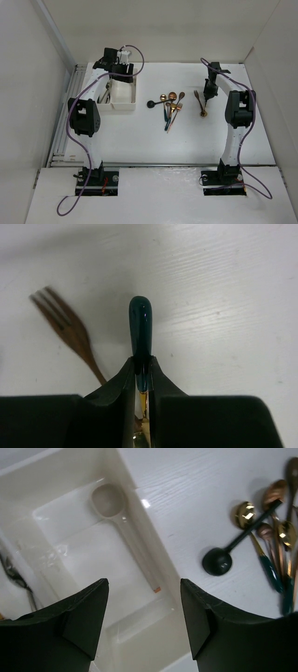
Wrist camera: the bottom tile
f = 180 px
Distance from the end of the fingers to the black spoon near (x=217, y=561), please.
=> 18.2 centimeters from the fingertips.
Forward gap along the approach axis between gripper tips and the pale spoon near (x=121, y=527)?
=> 13.2 centimeters or so.
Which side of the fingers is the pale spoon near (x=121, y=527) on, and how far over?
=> Estimate: 3.7 centimeters left.
